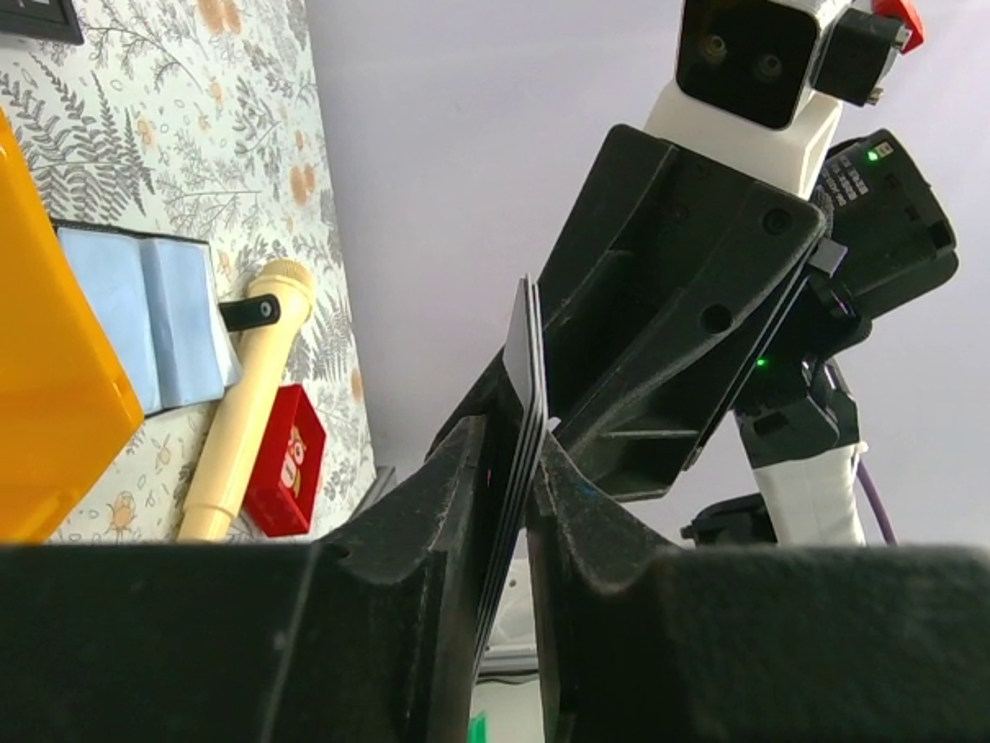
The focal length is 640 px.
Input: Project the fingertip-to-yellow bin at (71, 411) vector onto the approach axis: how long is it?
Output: Approximately 4.2 cm.
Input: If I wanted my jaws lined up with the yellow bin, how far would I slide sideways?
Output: Looks like 14.9 cm left.
